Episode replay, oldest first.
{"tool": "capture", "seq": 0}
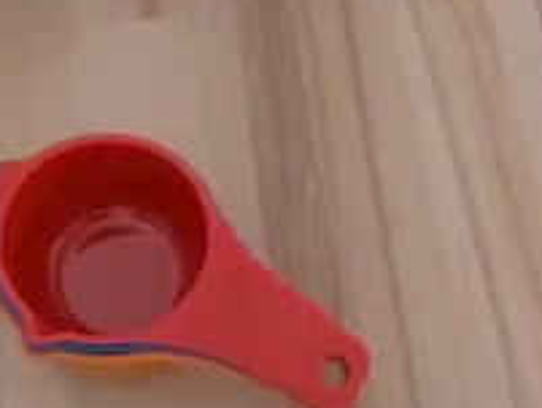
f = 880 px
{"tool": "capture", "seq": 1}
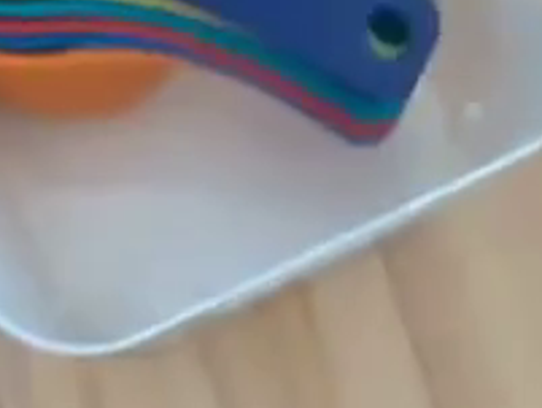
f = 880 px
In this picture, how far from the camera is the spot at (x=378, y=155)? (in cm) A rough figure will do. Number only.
26
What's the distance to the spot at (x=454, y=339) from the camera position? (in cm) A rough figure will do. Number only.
25
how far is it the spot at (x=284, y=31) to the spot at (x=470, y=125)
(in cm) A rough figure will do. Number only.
8
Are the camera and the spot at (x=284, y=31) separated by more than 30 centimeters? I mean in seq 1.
No.
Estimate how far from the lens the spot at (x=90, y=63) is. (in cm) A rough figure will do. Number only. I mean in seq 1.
23
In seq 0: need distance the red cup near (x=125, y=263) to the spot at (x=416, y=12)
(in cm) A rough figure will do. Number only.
18
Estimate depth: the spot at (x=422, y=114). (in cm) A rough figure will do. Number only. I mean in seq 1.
27
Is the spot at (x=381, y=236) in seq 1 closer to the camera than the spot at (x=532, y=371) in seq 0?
Yes.
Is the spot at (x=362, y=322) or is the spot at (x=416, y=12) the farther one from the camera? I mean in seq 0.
spot at (x=416, y=12)
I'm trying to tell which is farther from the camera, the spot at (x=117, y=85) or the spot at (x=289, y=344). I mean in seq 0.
spot at (x=117, y=85)
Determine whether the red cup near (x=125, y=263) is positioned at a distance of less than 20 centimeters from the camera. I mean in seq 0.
No.
